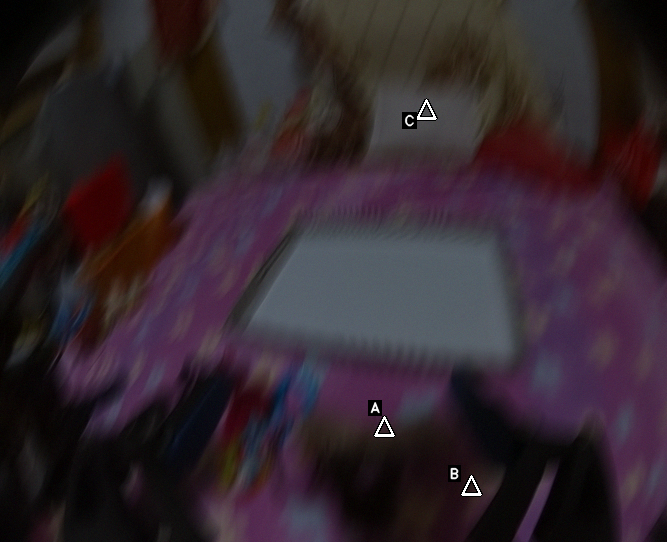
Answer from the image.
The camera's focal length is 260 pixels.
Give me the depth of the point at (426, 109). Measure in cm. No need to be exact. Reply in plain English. Its depth is about 71 centimetres.
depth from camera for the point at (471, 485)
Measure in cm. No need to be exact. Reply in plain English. Estimated at 15 centimetres.
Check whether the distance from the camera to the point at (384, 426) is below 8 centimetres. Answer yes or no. No.
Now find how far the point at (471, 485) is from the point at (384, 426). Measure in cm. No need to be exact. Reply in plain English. That's roughly 10 centimetres.
